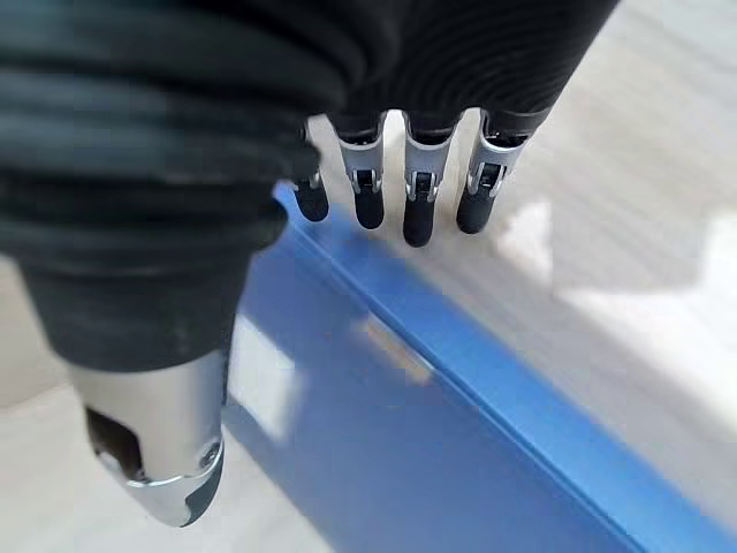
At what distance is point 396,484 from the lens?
0.794ft

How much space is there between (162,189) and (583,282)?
0.601 feet

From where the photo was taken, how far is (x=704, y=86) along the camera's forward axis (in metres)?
0.125

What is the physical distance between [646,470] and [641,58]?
173mm

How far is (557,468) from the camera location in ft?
0.483

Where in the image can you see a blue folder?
(460,426)

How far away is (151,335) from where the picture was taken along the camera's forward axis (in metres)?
0.056

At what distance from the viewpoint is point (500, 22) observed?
0.199 ft

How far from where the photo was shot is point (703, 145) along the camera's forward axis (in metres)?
0.131

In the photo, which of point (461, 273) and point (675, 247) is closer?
point (675, 247)

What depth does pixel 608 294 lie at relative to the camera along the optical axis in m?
0.167

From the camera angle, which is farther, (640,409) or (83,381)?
(640,409)

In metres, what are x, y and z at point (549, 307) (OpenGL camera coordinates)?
(0.098, -0.005, -0.181)

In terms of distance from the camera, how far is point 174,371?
63mm

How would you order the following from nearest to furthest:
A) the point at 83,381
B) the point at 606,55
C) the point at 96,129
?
the point at 96,129 < the point at 83,381 < the point at 606,55

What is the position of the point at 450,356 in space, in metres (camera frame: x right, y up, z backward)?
(0.045, -0.028, -0.167)

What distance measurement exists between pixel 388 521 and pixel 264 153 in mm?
266

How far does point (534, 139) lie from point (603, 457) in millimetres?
140
